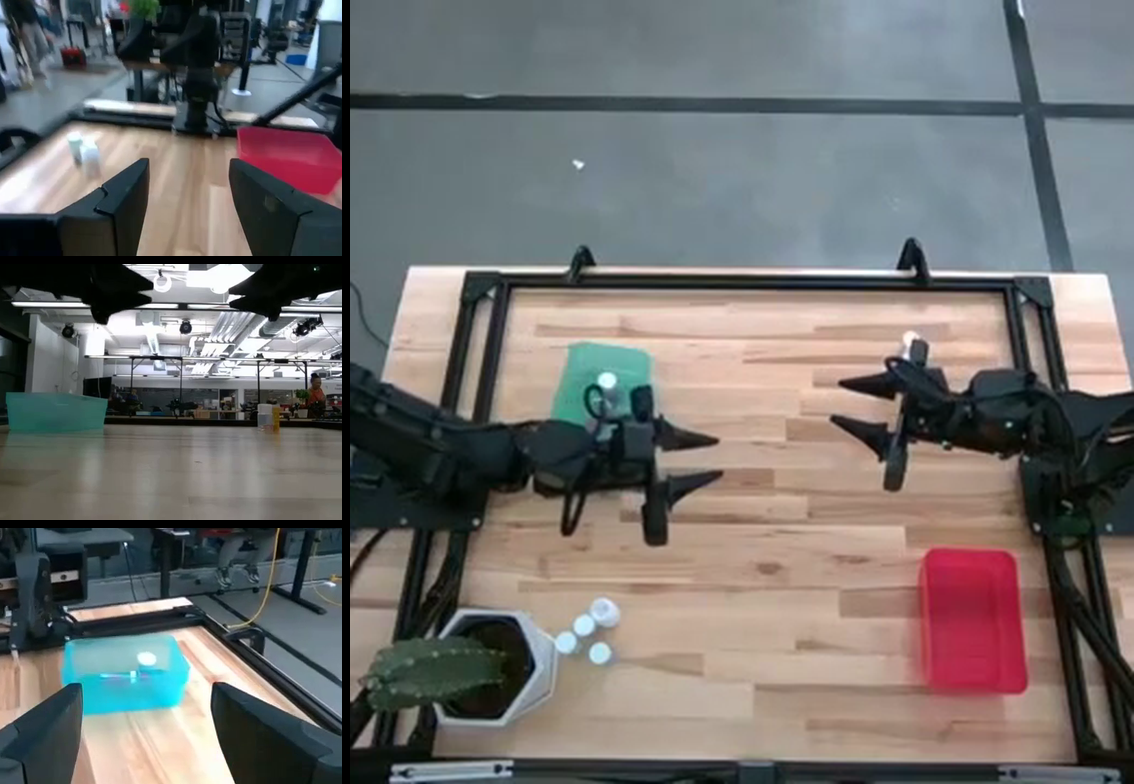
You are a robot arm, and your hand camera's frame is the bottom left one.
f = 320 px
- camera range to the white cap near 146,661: 478 mm.
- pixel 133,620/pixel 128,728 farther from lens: Pixel 133,620.
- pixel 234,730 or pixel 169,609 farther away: Pixel 169,609.
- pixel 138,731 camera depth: 430 mm.
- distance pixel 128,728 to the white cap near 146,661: 104 mm.
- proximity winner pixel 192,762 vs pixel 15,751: Pixel 15,751.
